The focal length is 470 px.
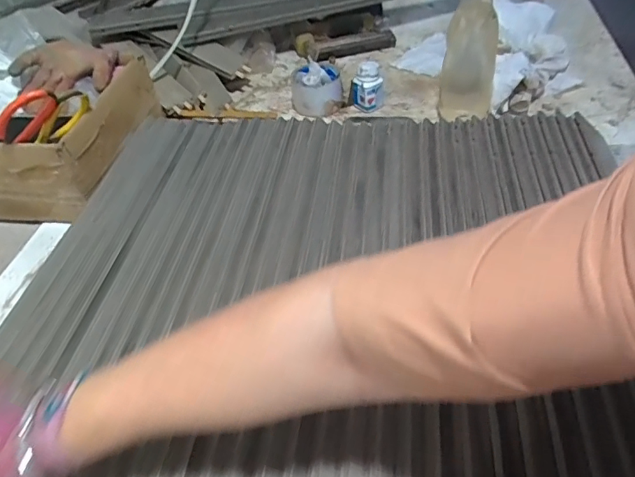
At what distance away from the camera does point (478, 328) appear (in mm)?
207

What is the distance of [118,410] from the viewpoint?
0.287 meters

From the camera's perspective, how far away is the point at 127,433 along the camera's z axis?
289 mm

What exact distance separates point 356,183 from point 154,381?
0.363 metres

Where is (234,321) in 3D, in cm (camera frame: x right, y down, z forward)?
(-4.9, 4.9, 27.9)

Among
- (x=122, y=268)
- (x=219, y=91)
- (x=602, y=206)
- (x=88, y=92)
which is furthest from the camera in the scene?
(x=219, y=91)

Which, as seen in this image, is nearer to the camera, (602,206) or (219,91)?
(602,206)

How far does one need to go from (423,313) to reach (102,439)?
0.213 meters

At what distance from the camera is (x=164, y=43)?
93.6 cm

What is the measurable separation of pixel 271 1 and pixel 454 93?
0.445 metres

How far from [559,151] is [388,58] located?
454 mm

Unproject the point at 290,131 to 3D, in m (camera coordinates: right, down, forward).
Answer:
(-0.037, -0.148, 0.653)

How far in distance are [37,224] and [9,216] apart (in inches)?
1.65

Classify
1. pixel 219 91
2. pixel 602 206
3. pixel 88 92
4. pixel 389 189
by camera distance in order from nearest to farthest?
1. pixel 602 206
2. pixel 389 189
3. pixel 88 92
4. pixel 219 91

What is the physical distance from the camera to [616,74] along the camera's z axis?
755mm

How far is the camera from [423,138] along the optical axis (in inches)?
23.94

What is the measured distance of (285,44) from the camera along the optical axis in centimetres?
105.0

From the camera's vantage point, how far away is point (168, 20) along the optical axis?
92.9cm

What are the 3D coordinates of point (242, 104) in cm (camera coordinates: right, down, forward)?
(-14.0, -24.9, 88.5)

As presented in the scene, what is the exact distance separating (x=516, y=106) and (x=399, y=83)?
0.751 feet

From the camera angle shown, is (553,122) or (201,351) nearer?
(201,351)

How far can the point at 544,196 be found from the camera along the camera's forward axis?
530 mm

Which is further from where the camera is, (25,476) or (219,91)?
(219,91)
